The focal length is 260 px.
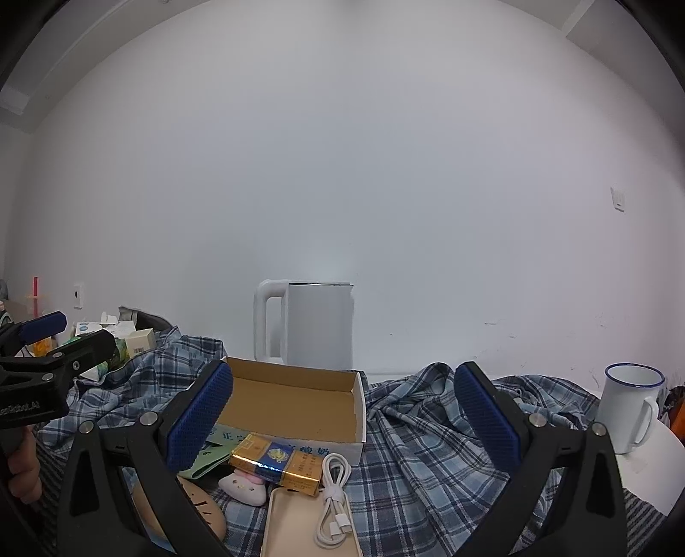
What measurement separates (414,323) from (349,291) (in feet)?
0.611

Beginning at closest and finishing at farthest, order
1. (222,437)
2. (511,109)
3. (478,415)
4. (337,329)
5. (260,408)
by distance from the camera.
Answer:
(478,415)
(222,437)
(260,408)
(337,329)
(511,109)

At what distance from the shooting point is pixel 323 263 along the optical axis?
58.1 centimetres

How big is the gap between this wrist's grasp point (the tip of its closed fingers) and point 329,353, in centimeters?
35.1

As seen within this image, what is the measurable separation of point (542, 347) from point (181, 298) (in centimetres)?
98.7

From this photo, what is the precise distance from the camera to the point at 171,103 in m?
0.564

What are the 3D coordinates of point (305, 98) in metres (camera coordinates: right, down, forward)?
(-0.095, -0.492, 0.558)

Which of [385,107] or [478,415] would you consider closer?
[478,415]

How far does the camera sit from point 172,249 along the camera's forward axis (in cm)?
59.1

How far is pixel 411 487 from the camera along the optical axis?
0.206 meters

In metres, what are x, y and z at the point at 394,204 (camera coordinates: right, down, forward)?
(0.121, -0.186, 0.569)

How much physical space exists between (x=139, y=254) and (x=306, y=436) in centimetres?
67.9

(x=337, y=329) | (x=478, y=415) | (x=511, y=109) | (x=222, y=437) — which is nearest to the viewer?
(x=478, y=415)

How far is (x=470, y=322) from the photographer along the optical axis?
22.57 inches

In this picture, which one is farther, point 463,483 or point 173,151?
point 173,151

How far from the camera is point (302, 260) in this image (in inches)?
22.95

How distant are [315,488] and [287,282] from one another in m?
0.355

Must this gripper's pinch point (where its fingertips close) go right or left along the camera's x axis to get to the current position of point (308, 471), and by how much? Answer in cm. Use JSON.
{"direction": "left", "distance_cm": 3.2}

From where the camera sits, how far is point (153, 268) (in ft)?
1.951

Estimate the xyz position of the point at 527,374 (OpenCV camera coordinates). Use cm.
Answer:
(51.6, 24.4, 56.9)

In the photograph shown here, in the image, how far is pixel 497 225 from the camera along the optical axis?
0.558m

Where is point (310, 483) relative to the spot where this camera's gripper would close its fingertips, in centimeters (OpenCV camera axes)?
(-2.9, 14.2, 5.9)

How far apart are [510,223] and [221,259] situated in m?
0.729

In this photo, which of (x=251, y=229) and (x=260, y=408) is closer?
(x=260, y=408)

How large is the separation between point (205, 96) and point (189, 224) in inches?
16.40

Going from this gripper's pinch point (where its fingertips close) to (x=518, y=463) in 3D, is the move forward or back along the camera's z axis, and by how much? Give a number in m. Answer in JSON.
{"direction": "back", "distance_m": 0.078}

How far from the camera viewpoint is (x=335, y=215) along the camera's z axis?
1.889 ft
